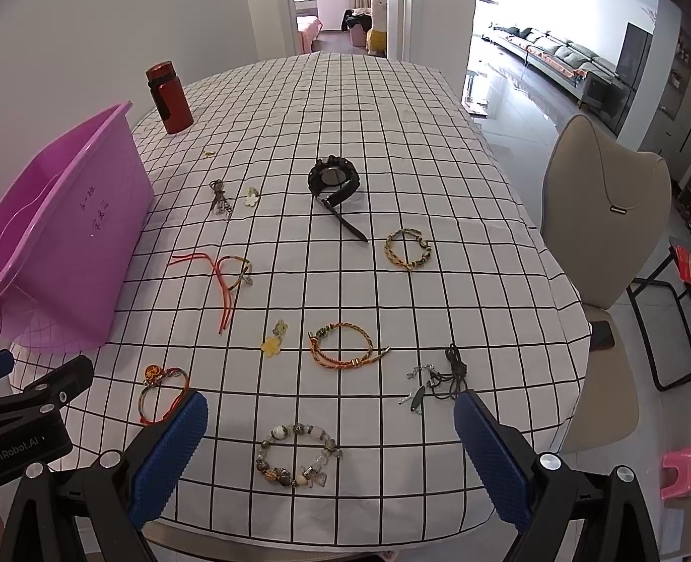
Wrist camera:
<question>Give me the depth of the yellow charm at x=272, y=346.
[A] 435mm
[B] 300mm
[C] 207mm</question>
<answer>B</answer>
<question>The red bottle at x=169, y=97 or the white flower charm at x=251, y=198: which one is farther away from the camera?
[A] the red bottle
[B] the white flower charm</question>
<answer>A</answer>
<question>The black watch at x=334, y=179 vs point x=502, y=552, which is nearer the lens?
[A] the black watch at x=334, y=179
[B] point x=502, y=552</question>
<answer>A</answer>
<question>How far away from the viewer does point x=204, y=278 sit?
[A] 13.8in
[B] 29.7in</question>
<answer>A</answer>
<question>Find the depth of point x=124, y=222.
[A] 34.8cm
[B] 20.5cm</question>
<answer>A</answer>
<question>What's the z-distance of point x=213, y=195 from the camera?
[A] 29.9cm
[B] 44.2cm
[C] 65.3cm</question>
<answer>B</answer>
